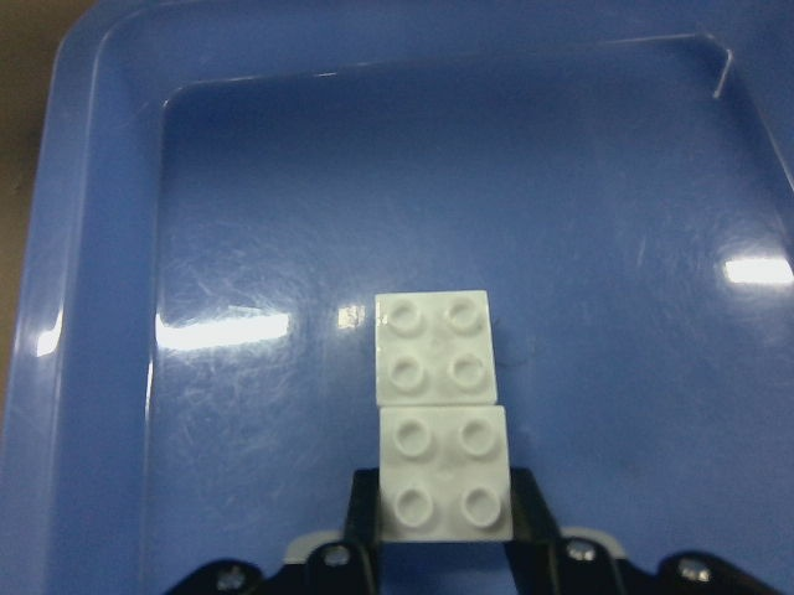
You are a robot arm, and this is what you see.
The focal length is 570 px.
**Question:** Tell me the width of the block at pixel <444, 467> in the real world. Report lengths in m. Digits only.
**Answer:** 0.032

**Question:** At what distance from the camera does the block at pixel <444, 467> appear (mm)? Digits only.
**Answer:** 144

